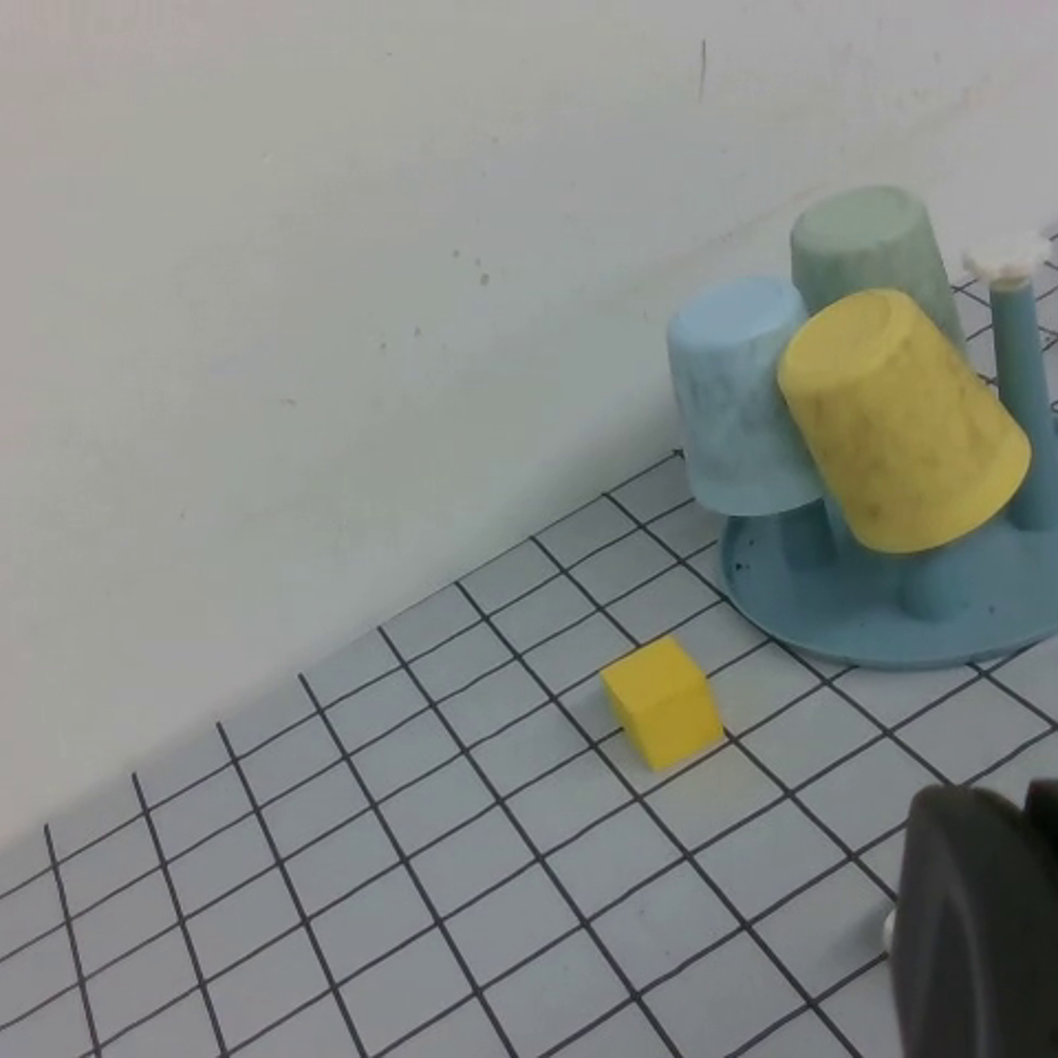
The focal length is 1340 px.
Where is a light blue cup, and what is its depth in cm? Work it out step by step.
Location: (750, 468)
Edge pixels: (734, 281), (752, 516)
Size in the image = √((752 − 734)² + (516 − 281)²) = 236 px
Actual size ≈ 11.1 cm
Distance = focal length × actual size ÷ size in the image = 1340 × 11.1 ÷ 236 = 63.0 cm
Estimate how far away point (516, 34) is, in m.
0.654
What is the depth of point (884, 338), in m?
0.525
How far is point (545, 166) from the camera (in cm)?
69.3
